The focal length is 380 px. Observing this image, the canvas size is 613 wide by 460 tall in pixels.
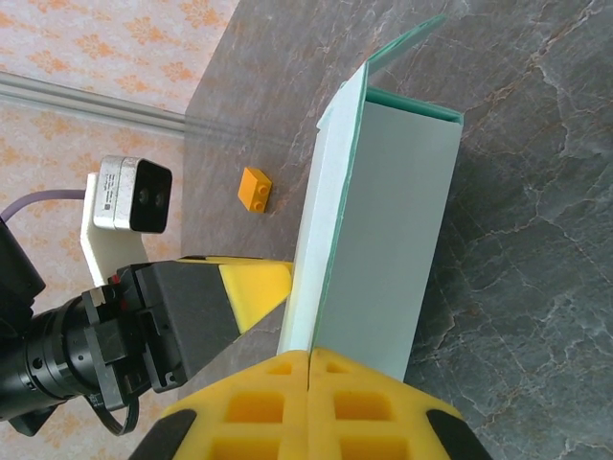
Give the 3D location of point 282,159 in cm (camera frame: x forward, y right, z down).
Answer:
(33.6, -2.5, -6.0)

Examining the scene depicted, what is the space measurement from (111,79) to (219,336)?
0.636 metres

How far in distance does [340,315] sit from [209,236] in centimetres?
40.0

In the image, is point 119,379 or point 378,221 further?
point 119,379

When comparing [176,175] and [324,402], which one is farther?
[176,175]

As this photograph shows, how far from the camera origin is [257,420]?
72 millimetres

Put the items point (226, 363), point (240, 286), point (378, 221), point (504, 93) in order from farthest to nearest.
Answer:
point (226, 363), point (240, 286), point (504, 93), point (378, 221)

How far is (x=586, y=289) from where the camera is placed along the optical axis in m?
0.126

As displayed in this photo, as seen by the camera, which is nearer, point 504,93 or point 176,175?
point 504,93

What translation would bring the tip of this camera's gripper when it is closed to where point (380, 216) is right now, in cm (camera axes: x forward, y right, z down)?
(3.9, 2.4, -3.9)

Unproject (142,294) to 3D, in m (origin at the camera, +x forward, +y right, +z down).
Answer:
(0.194, -0.087, 0.035)

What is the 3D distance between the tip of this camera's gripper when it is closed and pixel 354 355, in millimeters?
55

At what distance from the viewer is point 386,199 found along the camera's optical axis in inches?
5.18

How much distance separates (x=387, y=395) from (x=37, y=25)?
0.690 metres

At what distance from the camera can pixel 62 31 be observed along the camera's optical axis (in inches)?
21.31

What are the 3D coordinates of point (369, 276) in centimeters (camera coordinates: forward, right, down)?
(13.7, 2.2, 1.8)

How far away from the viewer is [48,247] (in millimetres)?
616

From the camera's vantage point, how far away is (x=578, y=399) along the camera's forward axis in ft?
0.411

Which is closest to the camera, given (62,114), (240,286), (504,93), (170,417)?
(170,417)

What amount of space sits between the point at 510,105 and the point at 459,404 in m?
0.130

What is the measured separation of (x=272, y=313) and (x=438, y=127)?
23.8 cm

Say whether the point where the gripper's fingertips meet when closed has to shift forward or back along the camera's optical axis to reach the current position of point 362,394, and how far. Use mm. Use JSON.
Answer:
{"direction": "back", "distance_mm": 22}

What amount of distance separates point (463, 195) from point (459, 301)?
48 mm

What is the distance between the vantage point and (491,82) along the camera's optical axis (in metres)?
0.163

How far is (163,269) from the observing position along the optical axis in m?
0.185

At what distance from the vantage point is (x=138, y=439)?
0.618 m

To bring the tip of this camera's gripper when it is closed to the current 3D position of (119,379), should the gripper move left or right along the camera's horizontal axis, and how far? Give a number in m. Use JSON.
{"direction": "left", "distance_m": 0.091}
